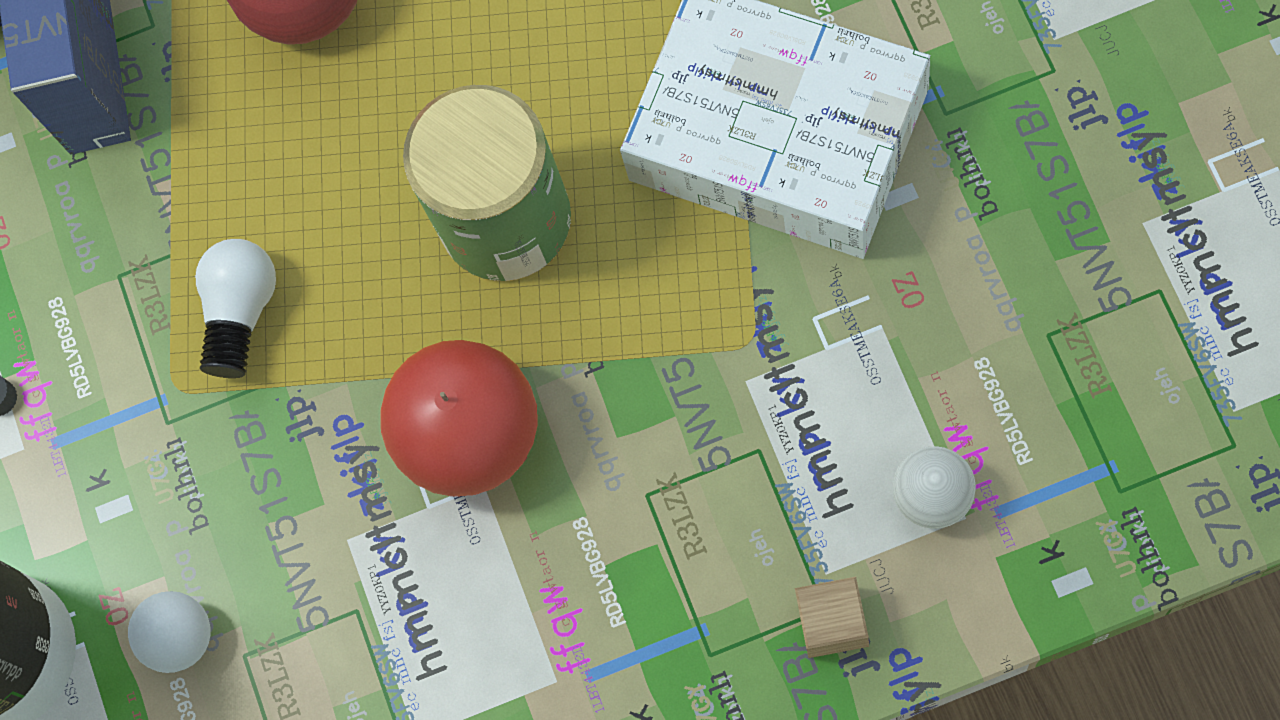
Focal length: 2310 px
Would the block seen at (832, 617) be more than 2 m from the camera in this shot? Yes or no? No.
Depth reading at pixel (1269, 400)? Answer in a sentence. The distance from the camera to pixel (1269, 400) comes out to 1.22 m.
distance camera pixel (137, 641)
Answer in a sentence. From the viewpoint of this photo, pixel (137, 641) is 1.20 m away.
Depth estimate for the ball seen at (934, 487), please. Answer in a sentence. The estimated depth of the ball seen at (934, 487) from the camera is 1.18 m.
